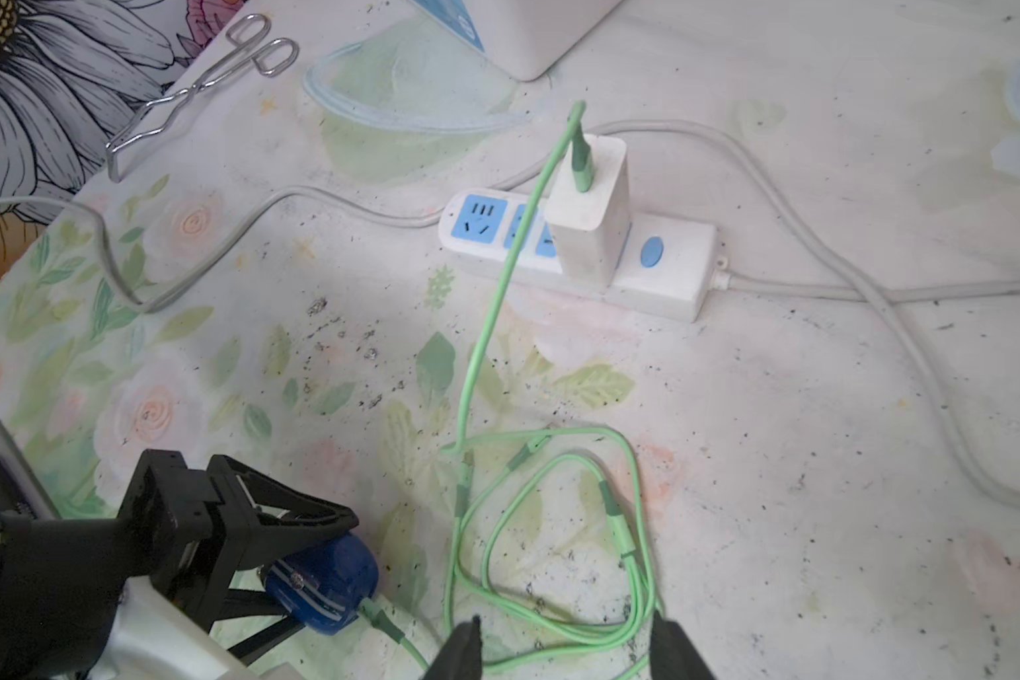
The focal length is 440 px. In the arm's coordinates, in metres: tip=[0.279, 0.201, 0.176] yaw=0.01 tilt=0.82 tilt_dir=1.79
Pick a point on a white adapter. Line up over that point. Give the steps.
White adapter: pixel (588, 218)
Going straight down, the gripper lands at: (634, 584)
Gap right in the image: about -0.009 m
Gap up in the image: about 0.168 m
Image right, in the arm's axes = (cos(yaw), sin(yaw)) = (cos(0.01), sin(0.01)) = (1.000, 0.010)
Image up, in the arm's axes = (-sin(yaw), cos(yaw)) = (-0.010, 1.000)
Move = gap right * image right + gap up * image up = -0.009 * (1.000, 0.010) + 0.168 * (-0.010, 1.000) = (-0.011, 0.168) m
New position = tip + move = (0.279, 0.201) + (-0.011, 0.168) = (0.268, 0.369) m
Length of the move = sqrt((-0.011)^2 + 0.168^2) = 0.168 m
Lined up before moving (within 0.02 m)? 0.168 >= 0.02, so no
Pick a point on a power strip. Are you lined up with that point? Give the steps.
Power strip: pixel (667, 262)
Going straight down, the gripper lands at: (634, 584)
Gap right in the image: about 0.030 m
Gap up in the image: about 0.174 m
Image right, in the arm's axes = (cos(yaw), sin(yaw)) = (cos(0.01), sin(0.01)) = (1.000, 0.010)
Image up, in the arm's axes = (-sin(yaw), cos(yaw)) = (-0.010, 1.000)
Move = gap right * image right + gap up * image up = 0.030 * (1.000, 0.010) + 0.174 * (-0.010, 1.000) = (0.028, 0.174) m
New position = tip + move = (0.279, 0.201) + (0.028, 0.174) = (0.307, 0.375) m
Length of the move = sqrt(0.028^2 + 0.174^2) = 0.176 m
Lined up (within 0.02 m)? 0.176 >= 0.02, so no
